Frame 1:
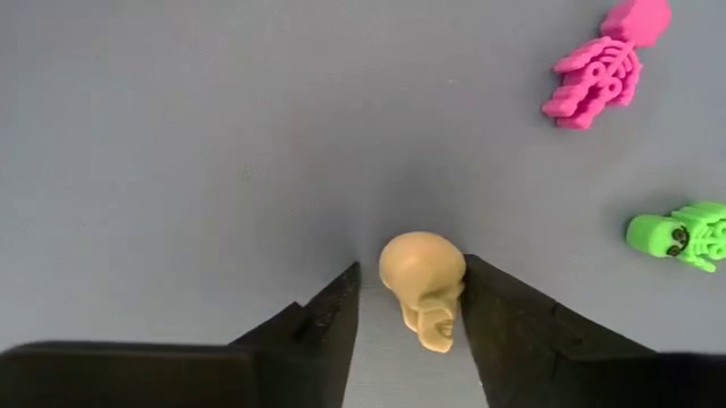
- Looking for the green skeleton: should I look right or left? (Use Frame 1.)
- right
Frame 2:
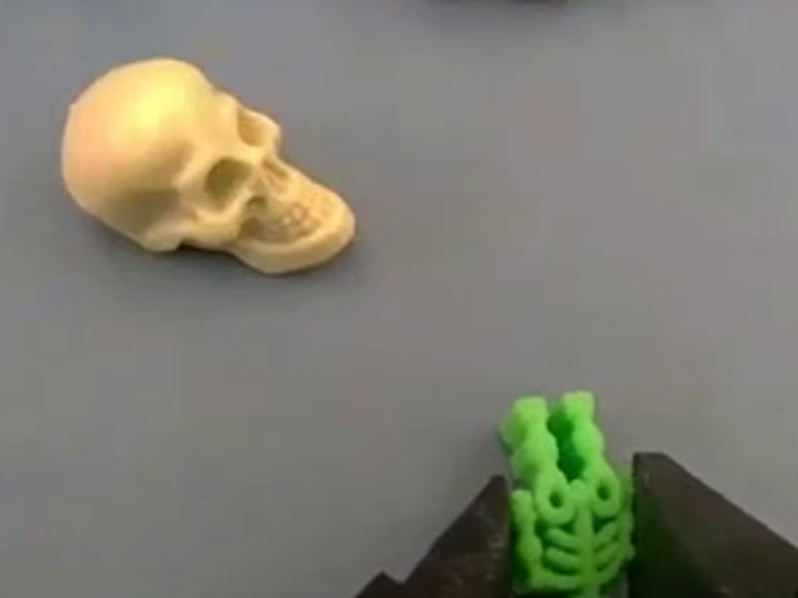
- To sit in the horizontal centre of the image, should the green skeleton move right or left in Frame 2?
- left
